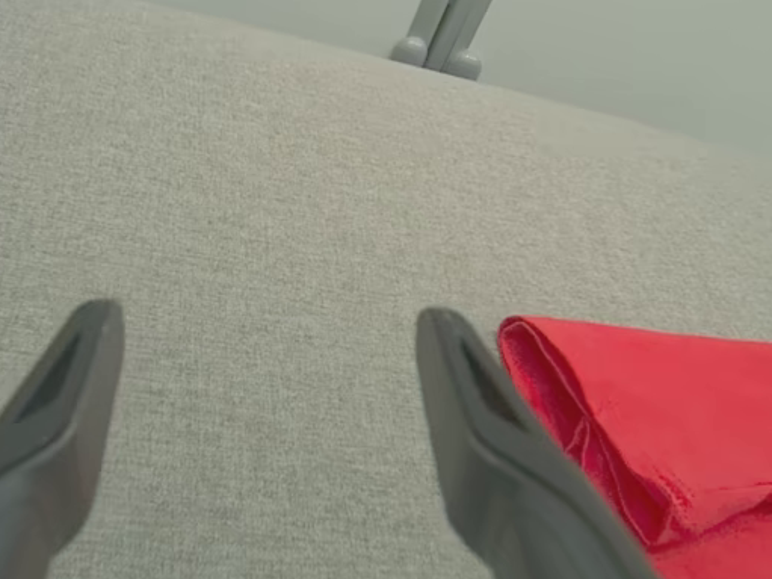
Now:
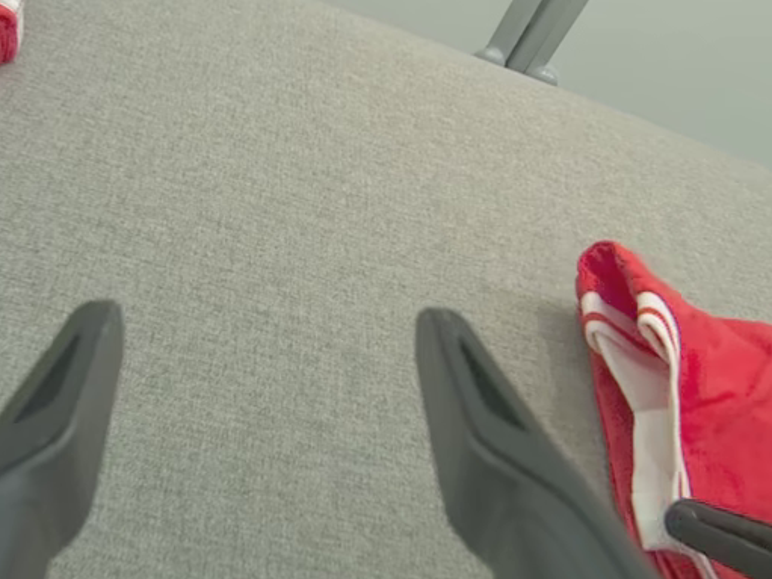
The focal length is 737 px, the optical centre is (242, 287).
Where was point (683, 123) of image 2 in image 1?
[610, 90]
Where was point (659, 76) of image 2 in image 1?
[581, 46]
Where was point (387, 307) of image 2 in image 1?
[293, 364]
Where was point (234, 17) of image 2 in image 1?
[121, 53]
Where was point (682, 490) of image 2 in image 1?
hidden
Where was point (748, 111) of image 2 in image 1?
[672, 71]
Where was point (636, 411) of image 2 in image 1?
hidden
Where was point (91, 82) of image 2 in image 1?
out of view
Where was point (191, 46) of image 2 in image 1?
[72, 94]
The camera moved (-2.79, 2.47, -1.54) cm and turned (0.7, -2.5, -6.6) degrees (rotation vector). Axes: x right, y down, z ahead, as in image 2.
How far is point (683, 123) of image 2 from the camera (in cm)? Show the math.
Match in image 1: (610, 90)
Lens distortion: small
Corrected for the turn = (610, 90) rotated by (-0.7, 2.5, 6.6) degrees = (670, 141)
Disparity in y = 141 − 123 = 18 px
Pixels from centre = 141 − 287 = -146 px
Depth = (focal length × move down − pixels from centre × move ahead) ÷ disparity = (737 × 2.47 − (-146) × (-1.54)) ÷ 18 = (1820.39 − 224.84) ÷ 18 = 1595.55 ÷ 18 = 88.6 cm
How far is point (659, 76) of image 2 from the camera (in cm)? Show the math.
Match in image 1: (581, 46)
Lens distortion: small
Corrected for the turn = (581, 46) rotated by (-0.7, 2.5, 6.6) degrees = (645, 94)
Disparity in y = 94 − 76 = 18 px
Pixels from centre = 94 − 287 = -193 px
Depth = (focal length × move down − pixels from centre × move ahead) ÷ disparity = (737 × 2.47 − (-193) × (-1.54)) ÷ 18 = (1820.39 − 297.22) ÷ 18 = 1523.17 ÷ 18 = 84.6 cm
